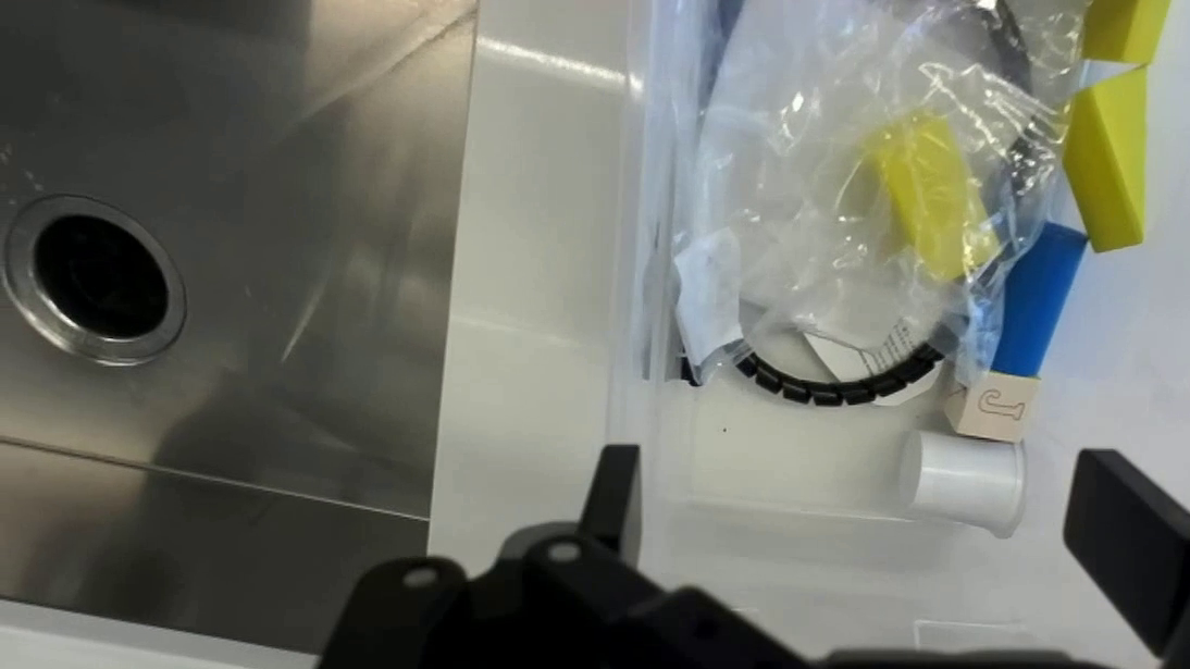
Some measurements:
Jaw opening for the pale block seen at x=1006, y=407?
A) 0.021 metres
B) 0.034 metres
B
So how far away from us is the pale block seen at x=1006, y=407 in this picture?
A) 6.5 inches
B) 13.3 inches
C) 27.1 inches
B
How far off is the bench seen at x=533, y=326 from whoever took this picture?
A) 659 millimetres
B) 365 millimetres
B
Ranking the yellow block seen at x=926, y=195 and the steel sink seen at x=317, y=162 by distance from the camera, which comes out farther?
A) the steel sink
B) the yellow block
A
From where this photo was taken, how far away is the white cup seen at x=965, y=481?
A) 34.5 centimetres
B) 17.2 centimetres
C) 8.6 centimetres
A
